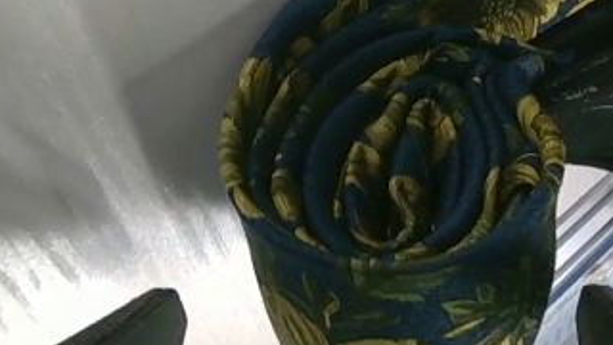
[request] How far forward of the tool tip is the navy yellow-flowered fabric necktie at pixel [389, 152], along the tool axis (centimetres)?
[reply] About 1.4 centimetres
